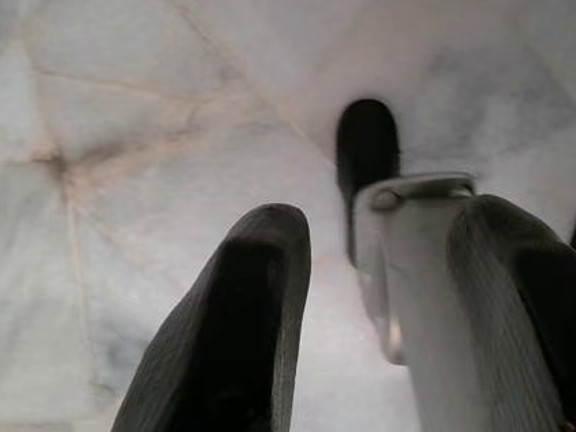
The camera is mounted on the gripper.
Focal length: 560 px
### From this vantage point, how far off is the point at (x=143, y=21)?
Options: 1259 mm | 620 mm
620 mm

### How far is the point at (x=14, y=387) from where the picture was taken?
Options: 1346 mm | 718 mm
718 mm

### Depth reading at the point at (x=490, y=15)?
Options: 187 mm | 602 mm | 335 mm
602 mm

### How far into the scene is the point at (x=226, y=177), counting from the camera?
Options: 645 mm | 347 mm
645 mm

